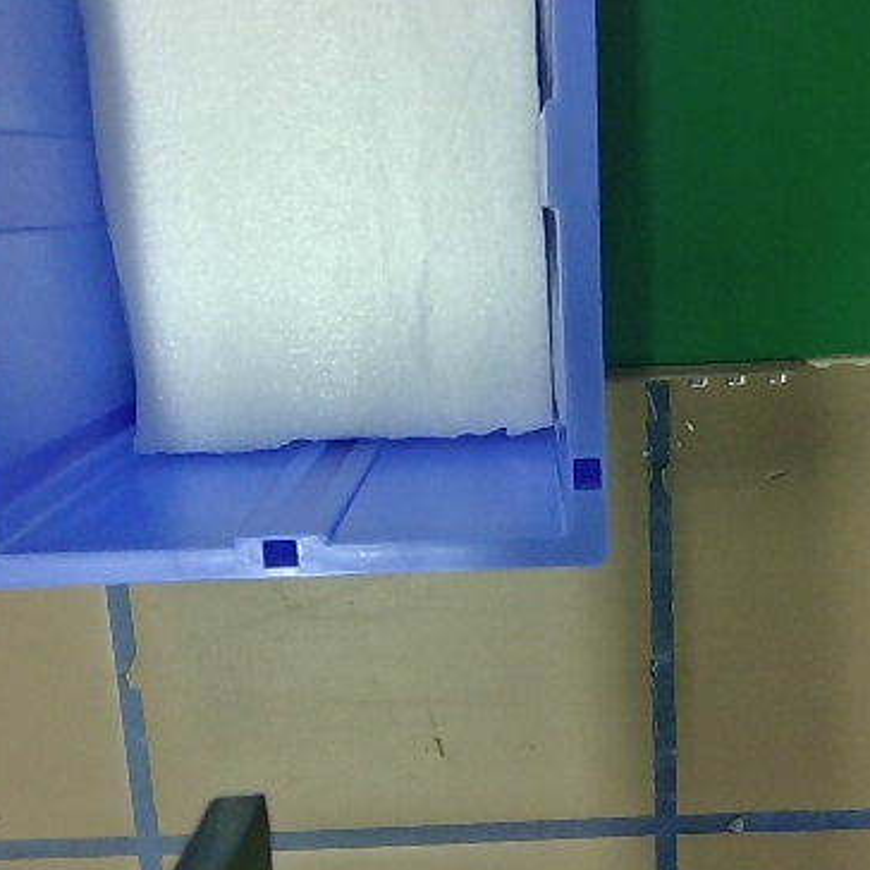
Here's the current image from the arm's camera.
**What forward distance along the gripper's axis separates the fingertips from the white foam (centimeters)?**
Projected onto the approach axis, the distance from the fingertips to the white foam comes to 27.0 cm.

**Which side of the fingers is the white foam on, and how far over (centimeters)?**
The arm's lateral step to align the jaws with the white foam is 8.9 cm to the left.

**How far above or below the gripper's pointing line is the white foam in the wrist camera image (centimeters)?**
The vertical component of the white foam's offset from the gripper axis, in the wrist image, is 16.2 cm up.

